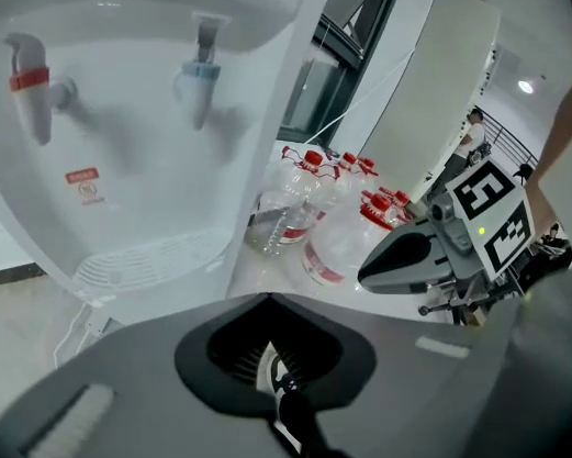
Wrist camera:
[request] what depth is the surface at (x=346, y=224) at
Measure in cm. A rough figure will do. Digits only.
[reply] 50
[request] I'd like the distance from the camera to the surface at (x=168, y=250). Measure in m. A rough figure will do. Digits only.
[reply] 0.20
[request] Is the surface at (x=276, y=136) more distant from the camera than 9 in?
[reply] Nope.
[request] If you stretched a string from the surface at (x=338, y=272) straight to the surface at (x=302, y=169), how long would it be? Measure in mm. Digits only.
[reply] 380
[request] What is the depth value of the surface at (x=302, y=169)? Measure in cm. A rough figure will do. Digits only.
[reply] 55
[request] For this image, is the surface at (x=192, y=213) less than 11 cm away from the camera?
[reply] Nope.
